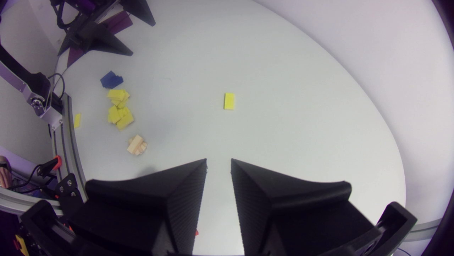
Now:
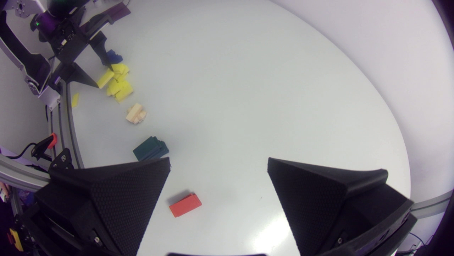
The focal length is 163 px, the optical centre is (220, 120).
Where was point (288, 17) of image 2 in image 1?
[294, 34]
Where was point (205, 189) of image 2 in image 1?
[203, 221]
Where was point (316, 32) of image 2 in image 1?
[323, 51]
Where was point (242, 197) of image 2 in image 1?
[236, 229]
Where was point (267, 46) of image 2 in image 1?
[271, 72]
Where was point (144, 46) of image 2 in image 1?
[144, 68]
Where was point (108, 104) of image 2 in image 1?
[110, 132]
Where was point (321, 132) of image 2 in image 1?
[318, 167]
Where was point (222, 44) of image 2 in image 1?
[224, 70]
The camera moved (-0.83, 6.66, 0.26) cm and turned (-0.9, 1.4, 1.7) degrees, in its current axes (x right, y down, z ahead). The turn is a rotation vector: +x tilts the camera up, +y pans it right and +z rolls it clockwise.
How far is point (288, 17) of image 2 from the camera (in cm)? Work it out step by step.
Match in image 1: (294, 34)
Lens distortion: too large to triangulate
Estimated depth ≈ 51.1 cm
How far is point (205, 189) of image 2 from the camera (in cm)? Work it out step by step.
Match in image 1: (203, 221)
Lens distortion: too large to triangulate
Estimated depth ≈ 25.2 cm
